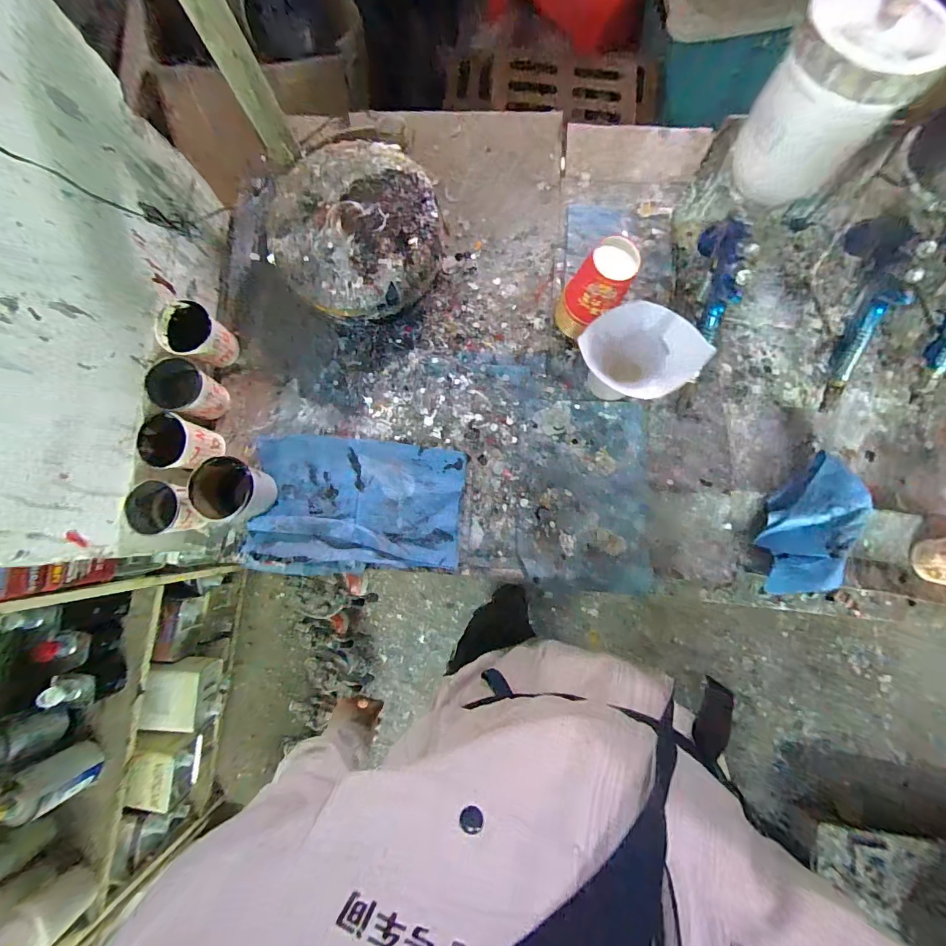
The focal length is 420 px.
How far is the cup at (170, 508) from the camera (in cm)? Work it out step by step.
Opposite edges: (128, 527), (205, 518)
Actual span ≈ 9.5 cm
Span in the image = sqrt((205 - 128)^2 + (527 - 518)^2) = 78 px
Distance from the camera = focal length * actual span / span in the image = 420 * 9.5 / 78 = 51.2 cm
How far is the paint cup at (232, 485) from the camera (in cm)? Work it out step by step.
Opposite edges: (186, 488), (277, 488)
Actual span ≈ 11.5 cm
Span in the image = 277 - 186 = 91 px
Distance from the camera = focal length * actual span / span in the image = 420 * 11.5 / 91 = 53.1 cm
